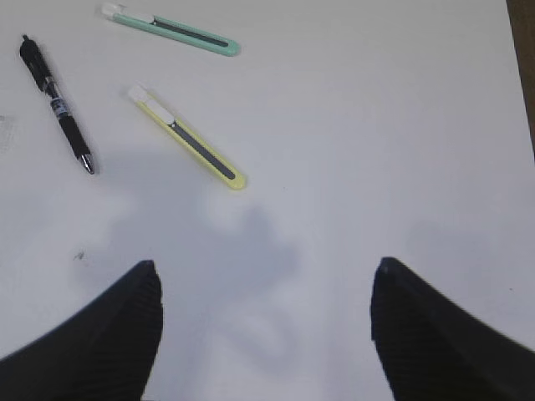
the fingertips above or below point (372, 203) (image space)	Below.
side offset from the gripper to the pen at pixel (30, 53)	19.6 cm to the left.
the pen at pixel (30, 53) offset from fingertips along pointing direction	27.5 cm.
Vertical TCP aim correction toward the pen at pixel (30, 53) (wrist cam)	Up.
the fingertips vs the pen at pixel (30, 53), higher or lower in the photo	Lower.
